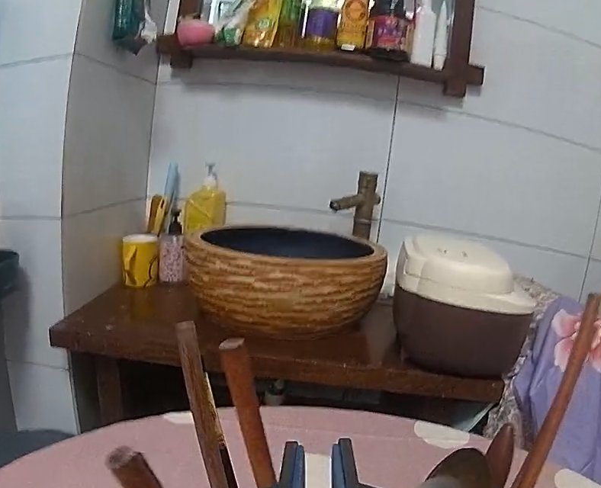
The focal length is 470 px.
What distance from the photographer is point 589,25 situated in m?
0.998

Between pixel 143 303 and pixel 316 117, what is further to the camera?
pixel 316 117

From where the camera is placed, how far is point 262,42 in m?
0.995

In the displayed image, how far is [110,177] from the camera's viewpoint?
94.9cm

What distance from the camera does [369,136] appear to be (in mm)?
1105

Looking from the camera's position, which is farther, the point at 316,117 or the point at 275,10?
the point at 316,117

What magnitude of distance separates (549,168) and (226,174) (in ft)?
2.676

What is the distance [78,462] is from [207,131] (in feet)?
2.886

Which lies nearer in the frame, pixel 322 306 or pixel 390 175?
pixel 322 306

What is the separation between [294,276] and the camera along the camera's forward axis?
72.5cm

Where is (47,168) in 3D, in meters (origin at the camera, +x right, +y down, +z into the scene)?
(-0.452, -0.155, 0.754)

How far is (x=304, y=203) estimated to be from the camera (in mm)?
1141

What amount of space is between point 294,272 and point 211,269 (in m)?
0.144

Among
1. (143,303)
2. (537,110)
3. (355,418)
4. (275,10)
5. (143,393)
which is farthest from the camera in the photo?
(537,110)

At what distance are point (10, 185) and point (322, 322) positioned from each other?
63.9cm

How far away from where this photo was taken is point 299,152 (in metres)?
1.122

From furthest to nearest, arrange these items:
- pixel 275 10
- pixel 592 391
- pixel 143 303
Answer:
pixel 275 10 → pixel 143 303 → pixel 592 391

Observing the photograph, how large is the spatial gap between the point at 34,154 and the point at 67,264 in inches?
8.61

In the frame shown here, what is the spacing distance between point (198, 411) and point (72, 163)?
2.488 ft

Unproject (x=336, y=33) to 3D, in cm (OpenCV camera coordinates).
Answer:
(7.6, -48.6, 99.2)

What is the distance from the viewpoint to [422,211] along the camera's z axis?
112.5cm

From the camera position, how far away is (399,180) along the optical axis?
3.664ft

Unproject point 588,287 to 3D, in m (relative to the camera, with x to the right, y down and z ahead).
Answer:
(0.795, 0.087, 1.121)
